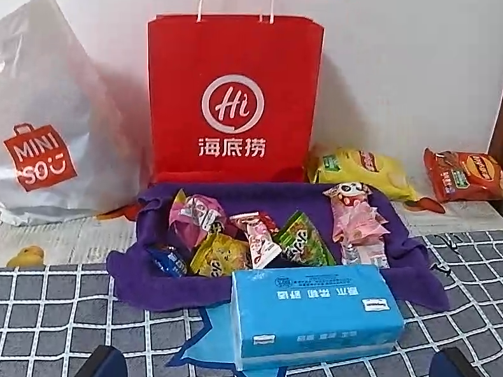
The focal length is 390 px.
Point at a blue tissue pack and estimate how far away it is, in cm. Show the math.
Pixel: (317, 322)
Opposite edges: (231, 321), (397, 308)
Size in pixels = √((397 - 231)² + (321 - 308)²) = 167 px
Physical size ≈ 15.7 cm
Distance = focal length × physical size / size in pixels = 390 × 15.7 / 167 = 36.7 cm
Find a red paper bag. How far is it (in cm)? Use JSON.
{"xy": [234, 93], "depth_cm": 49.7}
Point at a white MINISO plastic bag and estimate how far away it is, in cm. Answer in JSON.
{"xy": [37, 118], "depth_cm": 40.6}
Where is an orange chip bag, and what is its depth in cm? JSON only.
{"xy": [470, 176], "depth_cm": 67.6}
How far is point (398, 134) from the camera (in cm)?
71.2
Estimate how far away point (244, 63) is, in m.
0.471
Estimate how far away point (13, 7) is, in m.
0.434
